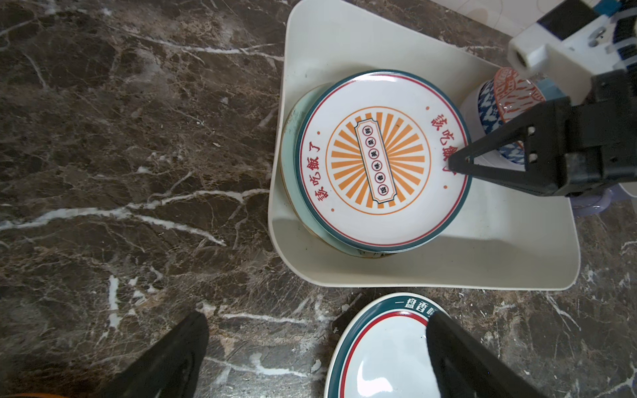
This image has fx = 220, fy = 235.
Of the two, the surface at 416,244 and the surface at 507,276, which is closest to the camera? Return JSON. -> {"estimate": "surface at 416,244"}
how far between the surface at 507,276 and the surface at 333,138
[millimeters] No need to be exact. Return JSON. -> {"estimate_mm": 304}
Looking at this photo, what's the depth of the surface at 297,219, in millimeters? No need to be exact. Return JSON. -> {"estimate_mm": 244}
the depth at the surface at 333,138, in millimeters? No need to be exact. Return JSON. -> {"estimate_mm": 234}
How far is the surface at 153,128 from me, looking through this camera, in millimeters? No need to be exact. Return JSON. -> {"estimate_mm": 220}
Give me the range from the camera to the surface at 320,345. [millimeters] No need to be exact. Return JSON. -> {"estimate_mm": 229}
what is distance of the surface at 175,61 to the camera
[millimeters] No need to be exact. Return JSON. -> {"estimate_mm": 240}
